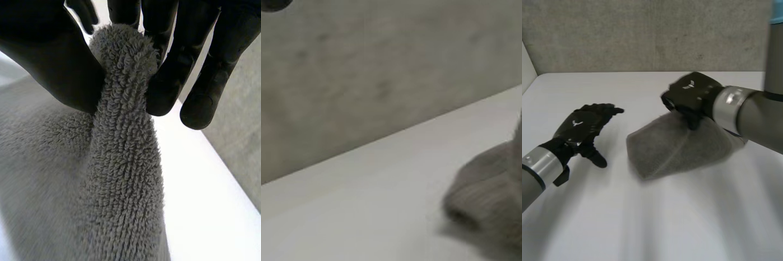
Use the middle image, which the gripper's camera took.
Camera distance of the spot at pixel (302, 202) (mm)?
553
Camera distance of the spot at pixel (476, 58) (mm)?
883
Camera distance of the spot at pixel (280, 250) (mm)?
443
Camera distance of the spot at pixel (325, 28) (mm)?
730
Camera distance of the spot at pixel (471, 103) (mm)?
879
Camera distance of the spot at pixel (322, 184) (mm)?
608
